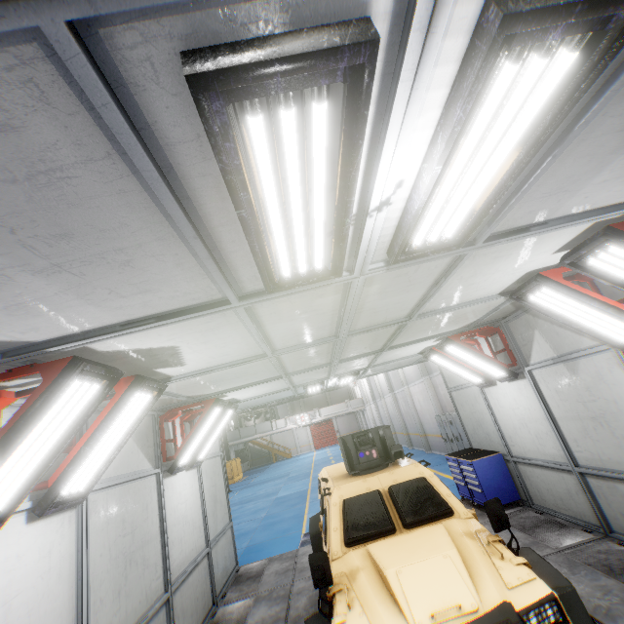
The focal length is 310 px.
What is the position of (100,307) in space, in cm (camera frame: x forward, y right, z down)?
(218, -147, -3)

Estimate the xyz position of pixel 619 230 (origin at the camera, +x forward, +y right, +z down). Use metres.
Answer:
(3.01, 2.97, -0.79)

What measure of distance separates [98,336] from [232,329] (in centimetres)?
114

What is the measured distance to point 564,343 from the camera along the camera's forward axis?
17.3 ft

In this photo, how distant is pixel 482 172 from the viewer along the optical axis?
5.90 feet

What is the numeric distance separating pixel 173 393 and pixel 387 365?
5.94 m

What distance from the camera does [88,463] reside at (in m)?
3.46

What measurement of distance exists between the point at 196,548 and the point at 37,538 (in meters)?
4.23

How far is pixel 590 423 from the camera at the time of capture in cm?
516

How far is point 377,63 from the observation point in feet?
3.70

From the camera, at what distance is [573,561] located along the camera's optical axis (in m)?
4.91

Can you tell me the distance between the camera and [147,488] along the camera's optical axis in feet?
17.5

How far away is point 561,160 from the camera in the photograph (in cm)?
196

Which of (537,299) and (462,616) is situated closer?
(462,616)

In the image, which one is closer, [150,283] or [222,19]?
[222,19]

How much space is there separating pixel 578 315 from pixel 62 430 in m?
6.05

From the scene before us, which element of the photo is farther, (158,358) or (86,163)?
(158,358)

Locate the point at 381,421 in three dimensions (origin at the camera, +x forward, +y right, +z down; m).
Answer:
(30.81, 6.88, 10.83)

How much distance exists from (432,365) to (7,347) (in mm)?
15904

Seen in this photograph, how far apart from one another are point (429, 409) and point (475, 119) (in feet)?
60.0

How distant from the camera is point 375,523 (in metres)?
3.72

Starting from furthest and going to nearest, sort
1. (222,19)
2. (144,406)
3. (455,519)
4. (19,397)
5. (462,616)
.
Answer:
(144,406) > (455,519) > (19,397) > (462,616) > (222,19)

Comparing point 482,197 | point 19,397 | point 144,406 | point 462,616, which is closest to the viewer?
point 482,197
